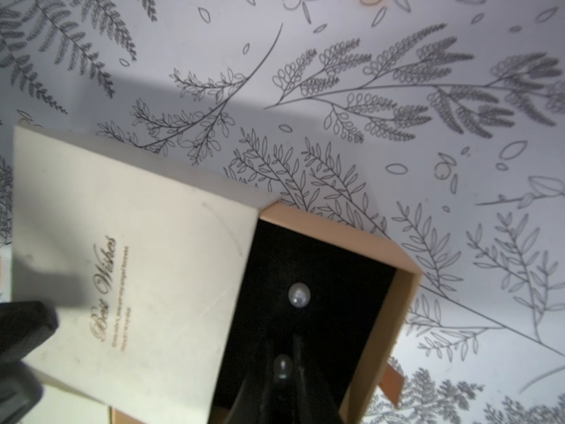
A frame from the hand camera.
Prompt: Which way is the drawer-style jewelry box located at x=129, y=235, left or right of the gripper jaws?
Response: left

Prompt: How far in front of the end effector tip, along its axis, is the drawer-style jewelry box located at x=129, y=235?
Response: 6 millimeters

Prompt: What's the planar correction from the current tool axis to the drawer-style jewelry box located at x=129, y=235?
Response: 52 millimeters to the left; 46 millimeters up

